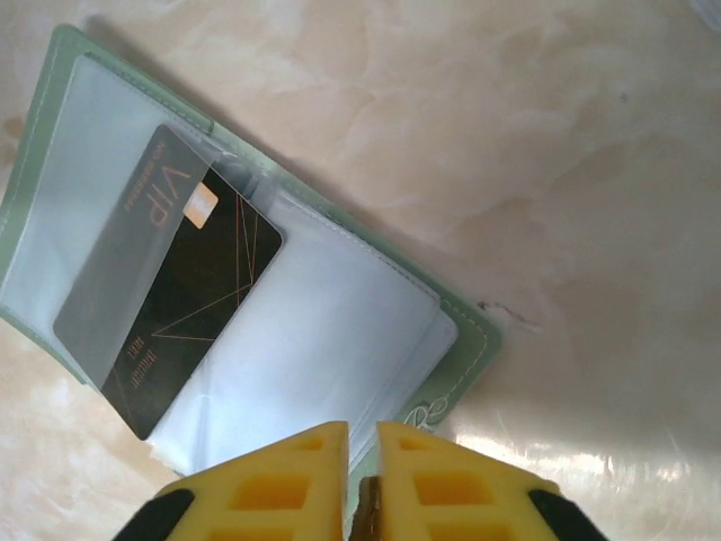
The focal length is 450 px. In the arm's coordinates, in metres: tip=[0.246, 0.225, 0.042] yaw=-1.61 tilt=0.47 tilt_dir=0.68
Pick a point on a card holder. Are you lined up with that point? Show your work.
Card holder: at (339, 327)
Going straight down, the gripper lands at: (400, 389)
Error right in the image ≈ -0.017 m
Error up in the image ≈ 0.017 m
Image right, in the arm's axes = (cos(yaw), sin(yaw)) = (cos(-1.61), sin(-1.61)) = (-0.039, -0.999)
Image up, in the arm's axes = (-sin(yaw), cos(yaw)) = (0.999, -0.039)
Move = error right * image right + error up * image up = -0.017 * (-0.039, -0.999) + 0.017 * (0.999, -0.039) = (0.018, 0.016) m
New position = tip + move = (0.246, 0.225) + (0.018, 0.016) = (0.264, 0.241) m
Distance to move = sqrt(0.018^2 + 0.016^2) = 0.024 m
Lined up (within 0.02 m)? 0.024 >= 0.02, so no
